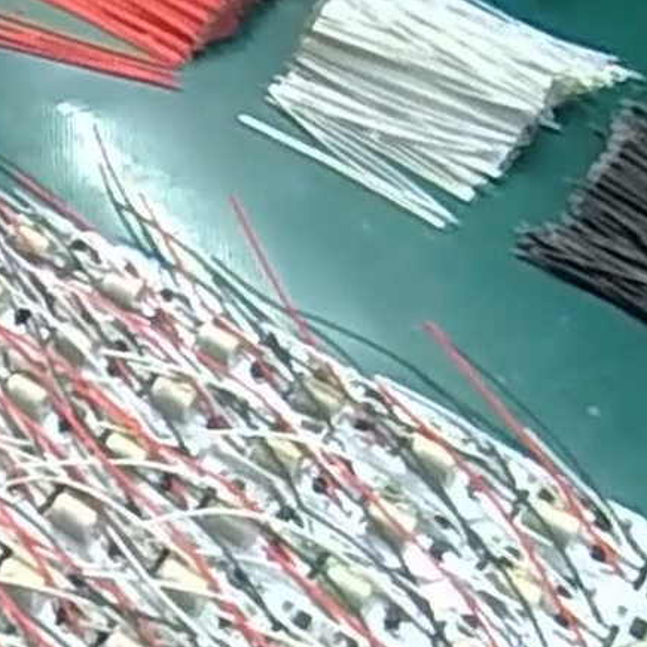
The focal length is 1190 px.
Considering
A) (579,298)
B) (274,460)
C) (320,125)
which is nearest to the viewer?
(274,460)

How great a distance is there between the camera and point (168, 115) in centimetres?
41.0

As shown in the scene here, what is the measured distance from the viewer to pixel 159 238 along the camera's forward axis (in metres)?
0.37

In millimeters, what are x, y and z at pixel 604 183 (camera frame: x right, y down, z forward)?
(87, -44, 384)

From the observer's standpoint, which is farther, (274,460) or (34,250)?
(34,250)

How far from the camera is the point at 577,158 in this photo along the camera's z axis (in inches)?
15.58

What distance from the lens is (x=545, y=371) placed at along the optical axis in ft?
1.15

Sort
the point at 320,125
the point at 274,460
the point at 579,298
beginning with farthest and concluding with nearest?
the point at 320,125, the point at 579,298, the point at 274,460

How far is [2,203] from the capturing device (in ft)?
1.25

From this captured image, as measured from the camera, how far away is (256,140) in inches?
15.76

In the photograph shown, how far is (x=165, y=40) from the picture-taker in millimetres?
424

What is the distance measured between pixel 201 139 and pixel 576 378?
0.15 m

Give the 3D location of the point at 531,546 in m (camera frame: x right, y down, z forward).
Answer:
(0.053, 0.058, 0.314)

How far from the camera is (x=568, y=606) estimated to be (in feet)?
1.00

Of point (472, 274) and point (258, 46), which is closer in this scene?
point (472, 274)

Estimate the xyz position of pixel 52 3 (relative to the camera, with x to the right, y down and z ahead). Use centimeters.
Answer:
(-10.2, -12.0, 43.9)

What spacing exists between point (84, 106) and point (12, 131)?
2.7 cm

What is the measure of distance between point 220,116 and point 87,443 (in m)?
0.14

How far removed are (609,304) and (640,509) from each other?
6.7cm

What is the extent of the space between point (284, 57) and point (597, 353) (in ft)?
0.51

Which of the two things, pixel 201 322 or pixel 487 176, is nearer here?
pixel 201 322

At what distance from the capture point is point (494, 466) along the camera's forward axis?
329 millimetres
